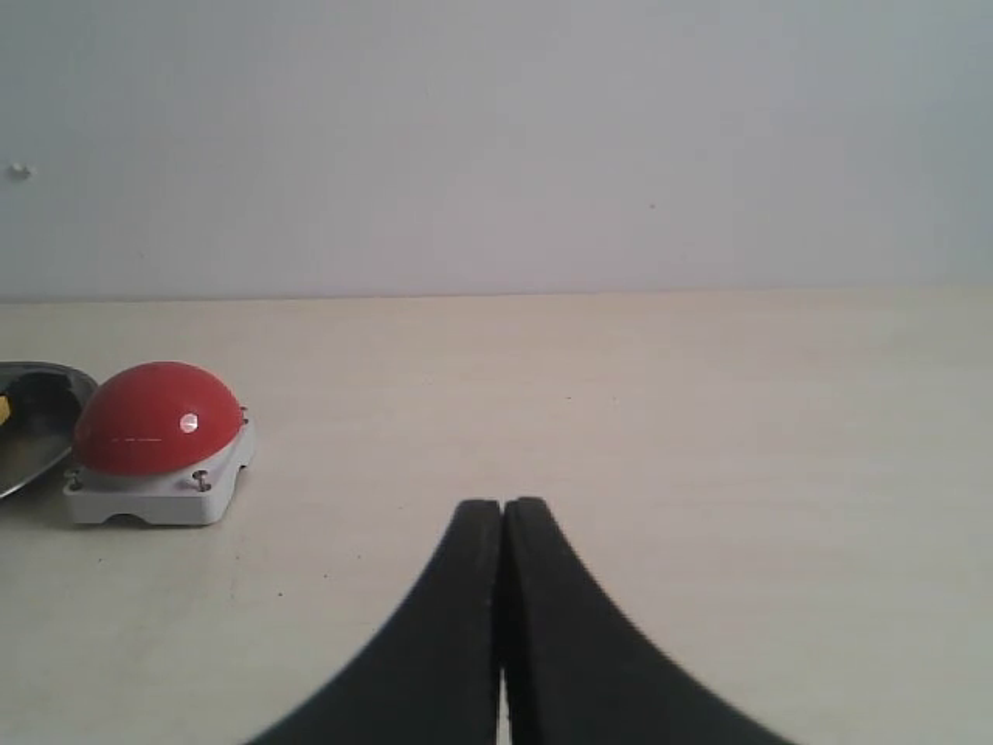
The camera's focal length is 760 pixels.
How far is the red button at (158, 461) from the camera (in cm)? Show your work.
Actual size ≈ 9.1 cm
Opposite edges: (157, 525), (161, 362)
Apparent size = sqrt((161 - 157)^2 + (525 - 362)^2) = 163 px
Distance = focal length * actual size / apparent size = 760 * 9.1 / 163 = 42.4 cm
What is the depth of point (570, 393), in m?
0.552
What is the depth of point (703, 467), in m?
0.471
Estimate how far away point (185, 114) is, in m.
0.642
